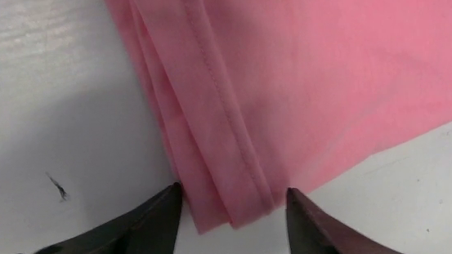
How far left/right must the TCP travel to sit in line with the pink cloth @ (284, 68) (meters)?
0.024 m right

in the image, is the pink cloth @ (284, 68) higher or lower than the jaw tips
higher

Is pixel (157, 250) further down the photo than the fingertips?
yes

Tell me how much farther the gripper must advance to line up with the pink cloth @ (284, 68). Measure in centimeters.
4.6 cm

